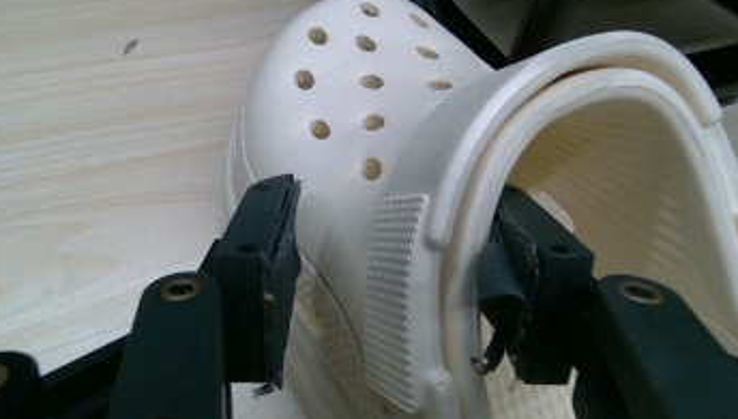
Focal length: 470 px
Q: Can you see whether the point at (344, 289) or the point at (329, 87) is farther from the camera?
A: The point at (329, 87)
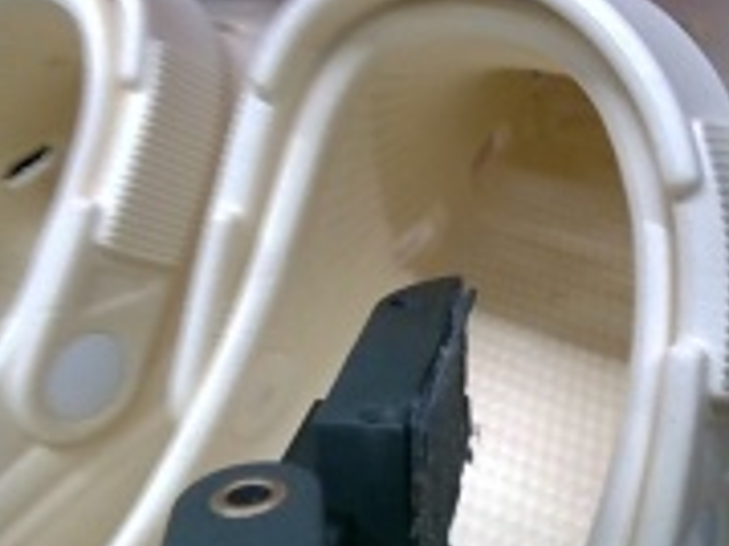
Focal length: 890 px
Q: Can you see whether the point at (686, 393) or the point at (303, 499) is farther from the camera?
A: The point at (686, 393)
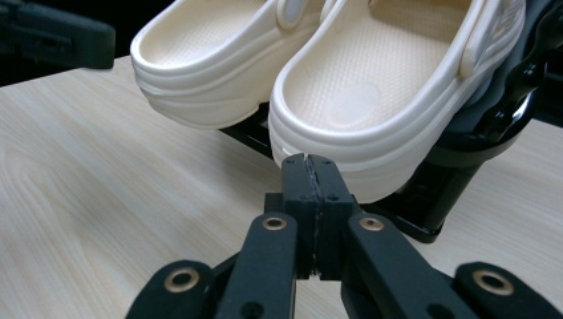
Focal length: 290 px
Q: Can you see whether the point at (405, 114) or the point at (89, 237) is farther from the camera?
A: The point at (89, 237)
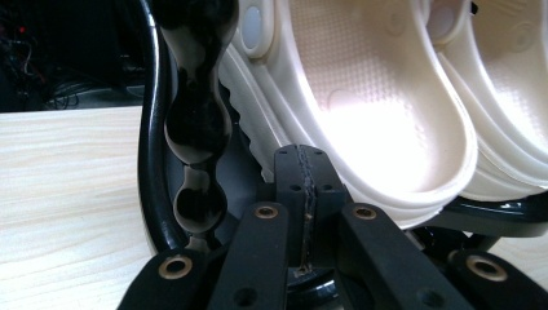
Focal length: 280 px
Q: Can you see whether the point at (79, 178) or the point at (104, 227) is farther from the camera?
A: The point at (79, 178)
